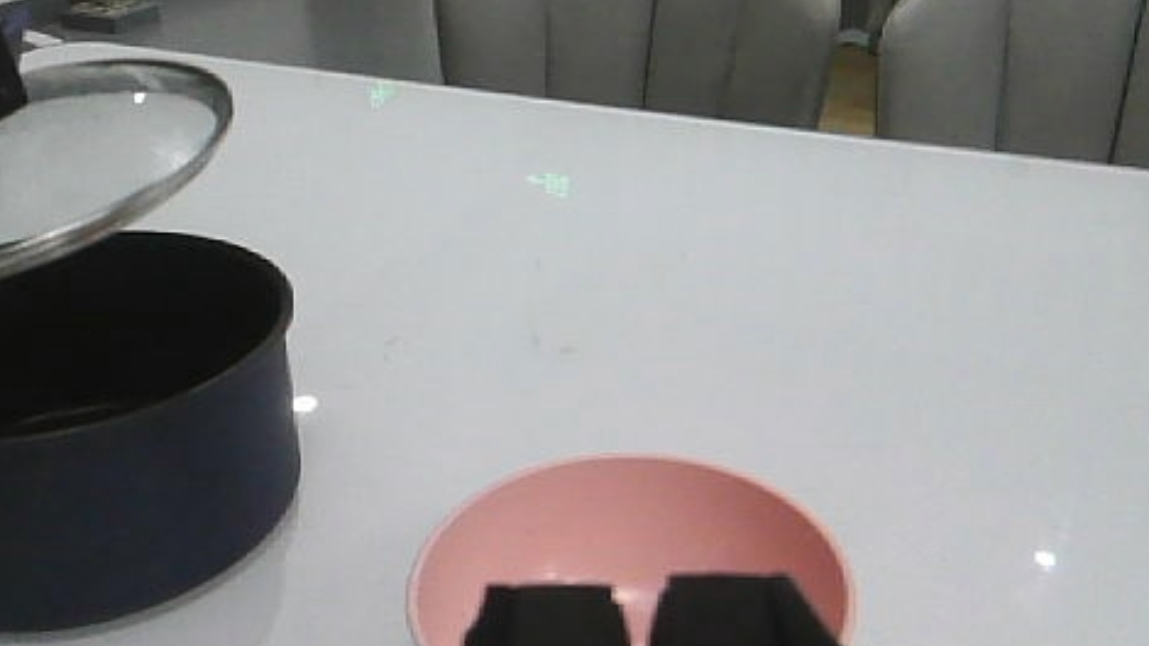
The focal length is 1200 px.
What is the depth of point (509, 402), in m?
0.573
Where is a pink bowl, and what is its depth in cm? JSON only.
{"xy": [627, 522], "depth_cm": 42.9}
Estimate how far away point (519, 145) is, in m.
0.901
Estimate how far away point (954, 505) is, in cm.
50.3
